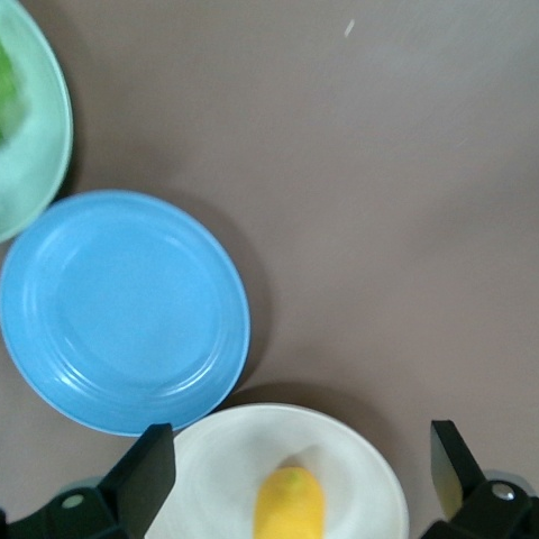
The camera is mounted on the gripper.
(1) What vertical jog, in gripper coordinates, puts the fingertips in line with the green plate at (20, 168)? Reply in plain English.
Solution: It's 117 mm up.
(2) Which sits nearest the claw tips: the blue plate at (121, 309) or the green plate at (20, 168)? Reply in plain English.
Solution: That would be the blue plate.
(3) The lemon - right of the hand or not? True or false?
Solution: false
